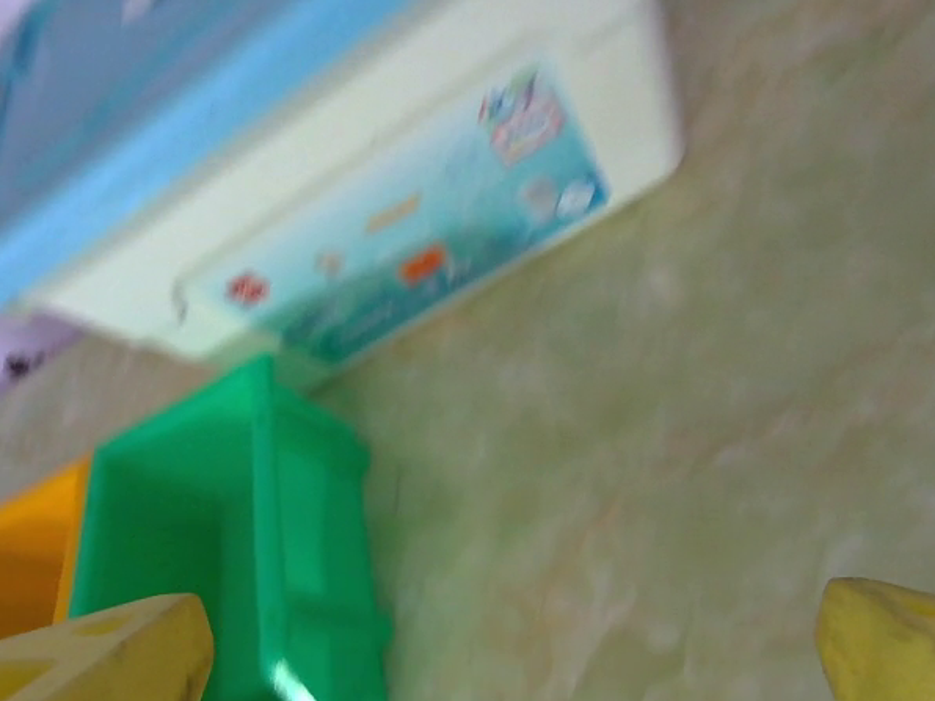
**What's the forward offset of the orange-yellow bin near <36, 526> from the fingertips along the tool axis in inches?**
8.4

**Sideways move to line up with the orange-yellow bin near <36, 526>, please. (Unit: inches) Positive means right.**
-10.7

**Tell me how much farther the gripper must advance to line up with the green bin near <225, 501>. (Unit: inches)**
9.2

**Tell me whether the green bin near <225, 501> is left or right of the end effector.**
left

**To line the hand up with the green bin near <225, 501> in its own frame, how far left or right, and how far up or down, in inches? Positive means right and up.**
(-6.6, -5.9)

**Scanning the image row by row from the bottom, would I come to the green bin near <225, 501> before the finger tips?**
no

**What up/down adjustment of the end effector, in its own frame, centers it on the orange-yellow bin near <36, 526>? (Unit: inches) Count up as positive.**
-6.1

